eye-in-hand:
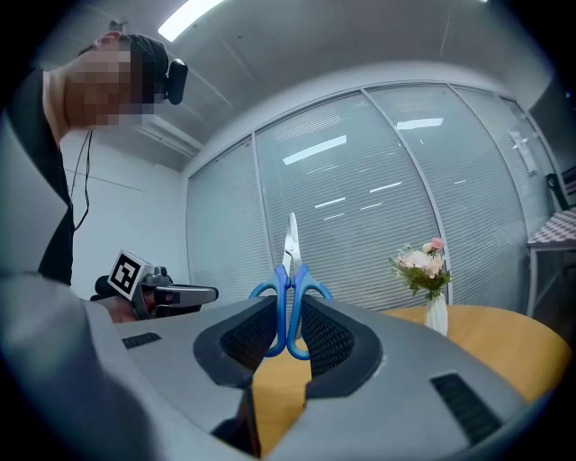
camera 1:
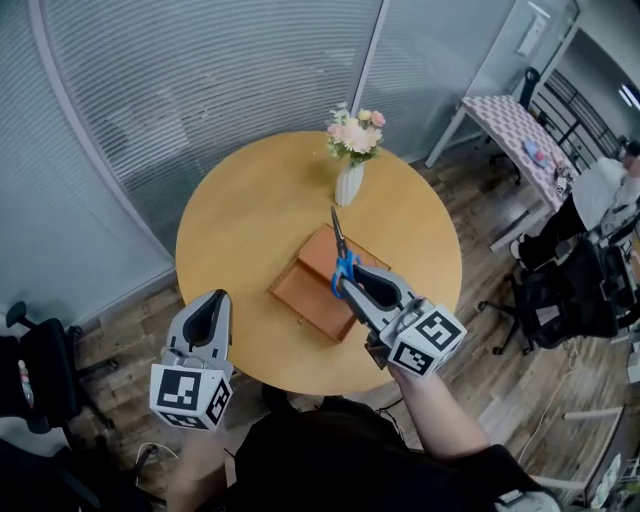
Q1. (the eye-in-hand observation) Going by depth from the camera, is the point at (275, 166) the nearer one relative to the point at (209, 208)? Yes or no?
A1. yes

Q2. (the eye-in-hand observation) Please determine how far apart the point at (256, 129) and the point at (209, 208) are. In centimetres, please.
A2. approx. 92.6 cm

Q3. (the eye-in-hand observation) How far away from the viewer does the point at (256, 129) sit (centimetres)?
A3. approx. 112.9 cm

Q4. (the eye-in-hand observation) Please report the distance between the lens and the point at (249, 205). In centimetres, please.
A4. approx. 107.5 cm

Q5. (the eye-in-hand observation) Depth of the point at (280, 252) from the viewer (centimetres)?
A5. approx. 92.5 cm

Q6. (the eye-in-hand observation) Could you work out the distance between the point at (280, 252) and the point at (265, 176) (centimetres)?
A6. approx. 61.9 cm

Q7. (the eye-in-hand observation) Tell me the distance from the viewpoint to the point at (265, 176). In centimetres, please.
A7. approx. 104.8 cm

